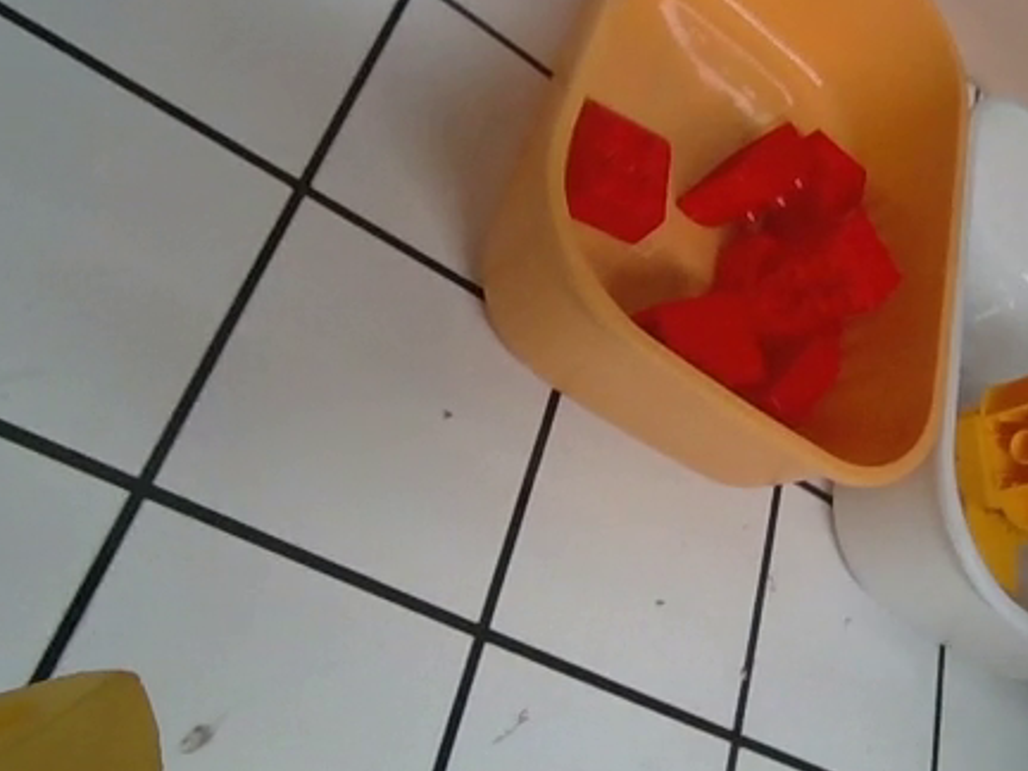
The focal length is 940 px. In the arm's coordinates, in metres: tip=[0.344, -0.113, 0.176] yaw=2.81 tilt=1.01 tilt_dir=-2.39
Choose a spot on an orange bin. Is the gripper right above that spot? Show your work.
Orange bin: pixel (743, 10)
Going straight down, the gripper lands at: (189, 744)
Error right in the picture: about 0.180 m
Error up in the picture: about 0.304 m
Picture right, in the arm's axes = (cos(yaw), sin(yaw)) = (cos(2.81), sin(2.81)) = (-0.946, 0.326)
Picture up, in the arm's axes = (-sin(yaw), cos(yaw)) = (-0.326, -0.946)
Move = error right * picture right + error up * picture up = 0.180 * (-0.946, 0.326) + 0.304 * (-0.326, -0.946) = (-0.269, -0.229) m
Target = tip + move = (0.344, -0.113) + (-0.269, -0.229) = (0.075, -0.342) m
Length of the move = sqrt((-0.269)^2 + (-0.229)^2) = 0.353 m
Lined up (within 0.02 m)? 0.353 >= 0.02, so no
